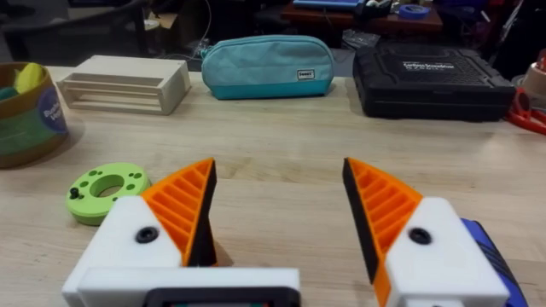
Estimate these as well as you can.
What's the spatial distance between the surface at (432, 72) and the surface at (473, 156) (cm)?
15.4 cm
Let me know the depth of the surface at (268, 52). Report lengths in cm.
54.1 cm
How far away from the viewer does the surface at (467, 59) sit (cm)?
55.4 cm
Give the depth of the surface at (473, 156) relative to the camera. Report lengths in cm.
44.3 cm
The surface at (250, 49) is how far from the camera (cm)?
53.8 cm
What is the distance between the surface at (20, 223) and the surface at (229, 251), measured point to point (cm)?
24.4 cm
